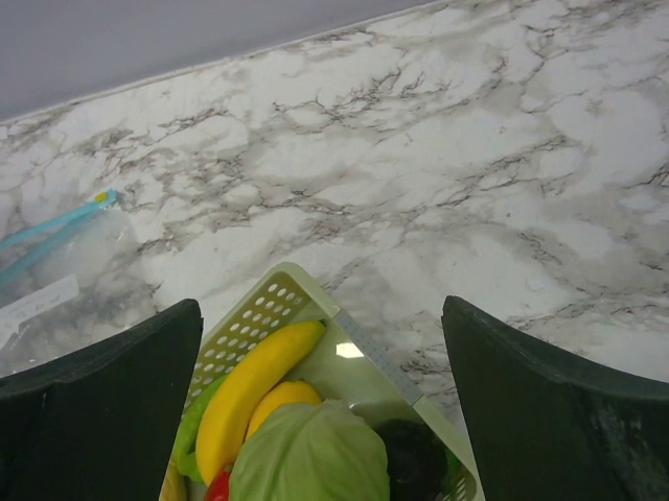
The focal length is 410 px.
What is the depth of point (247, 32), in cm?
49.6
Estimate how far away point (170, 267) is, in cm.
45.5
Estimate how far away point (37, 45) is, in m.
0.507
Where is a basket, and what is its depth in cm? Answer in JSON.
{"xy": [347, 367], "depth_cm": 35.9}
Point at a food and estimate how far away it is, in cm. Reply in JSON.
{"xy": [226, 418], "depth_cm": 30.7}
